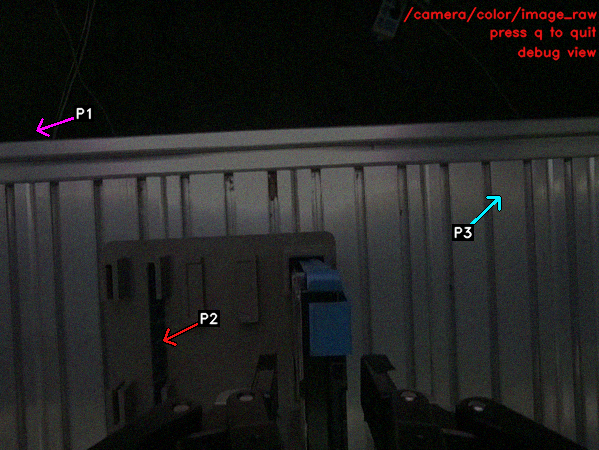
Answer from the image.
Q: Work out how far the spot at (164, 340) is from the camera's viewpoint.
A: 12.9 inches
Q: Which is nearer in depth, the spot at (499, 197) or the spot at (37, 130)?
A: the spot at (499, 197)
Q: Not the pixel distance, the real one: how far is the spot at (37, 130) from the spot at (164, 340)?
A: 45.8 inches
